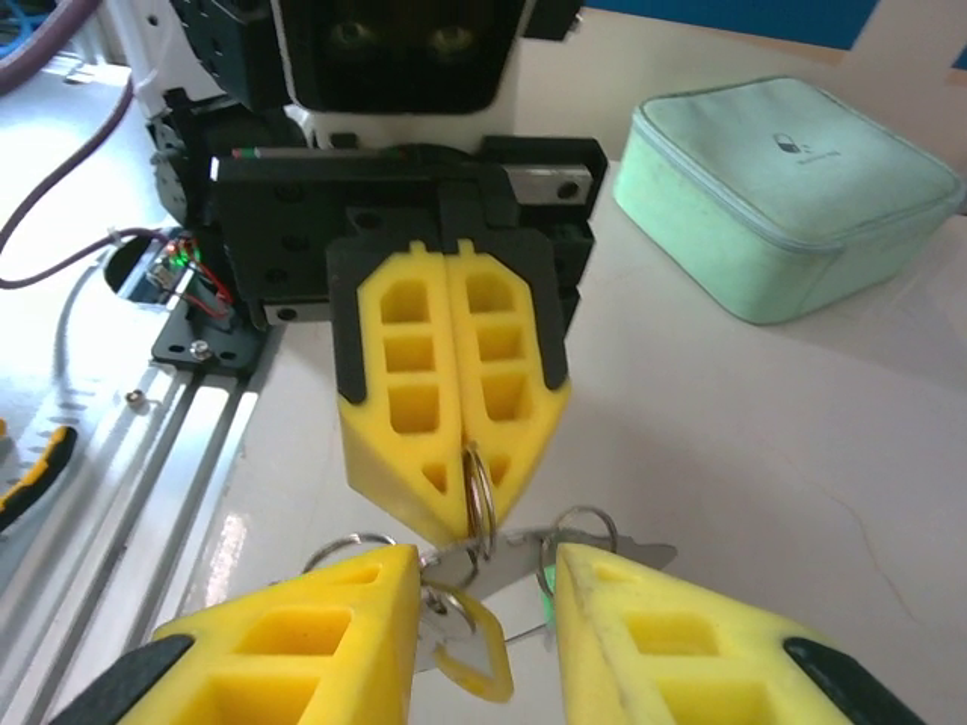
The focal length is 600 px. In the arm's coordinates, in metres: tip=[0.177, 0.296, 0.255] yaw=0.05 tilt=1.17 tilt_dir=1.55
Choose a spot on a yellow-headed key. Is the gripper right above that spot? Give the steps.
Yellow-headed key: pixel (472, 665)
Where the gripper would land: (467, 625)
Offset right in the picture ≈ 0.003 m
Offset up in the picture ≈ -0.004 m
Picture right, in the arm's axes = (cos(yaw), sin(yaw)) = (cos(0.05), sin(0.05)) = (0.999, 0.050)
Picture up, in the arm's axes = (-sin(yaw), cos(yaw)) = (-0.050, 0.999)
Move = offset right × picture right + offset up × picture up = 0.003 × (0.999, 0.050) + (-0.004) × (-0.050, 0.999) = (0.003, -0.004) m
New position = tip + move = (0.177, 0.296) + (0.003, -0.004) = (0.180, 0.292) m
Length of the move = √(0.003² + (-0.004)²) = 0.005 m
Lined up (within 0.02 m)? 0.005 < 0.02, so yes
